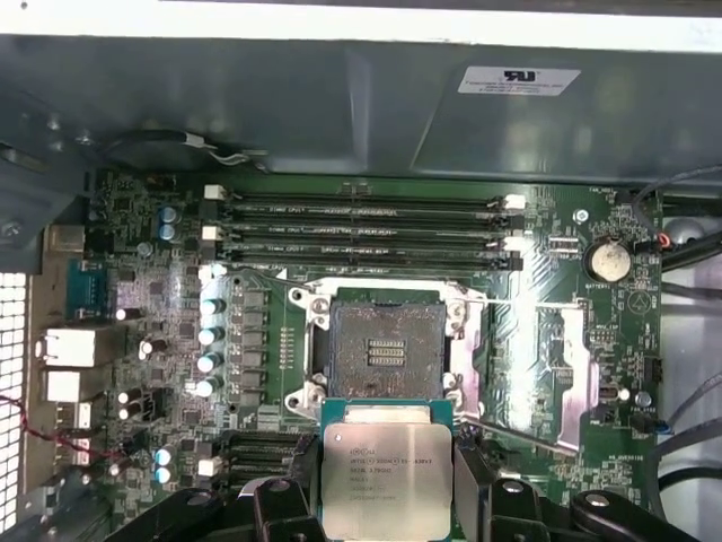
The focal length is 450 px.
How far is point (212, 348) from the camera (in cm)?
23.5
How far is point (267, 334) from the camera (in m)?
0.235
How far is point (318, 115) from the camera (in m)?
0.159
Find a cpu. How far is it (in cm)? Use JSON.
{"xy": [386, 475], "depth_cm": 14.6}
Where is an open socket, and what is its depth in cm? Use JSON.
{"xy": [382, 351], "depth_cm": 23.2}
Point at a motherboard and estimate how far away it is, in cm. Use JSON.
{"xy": [542, 339], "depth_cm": 23.3}
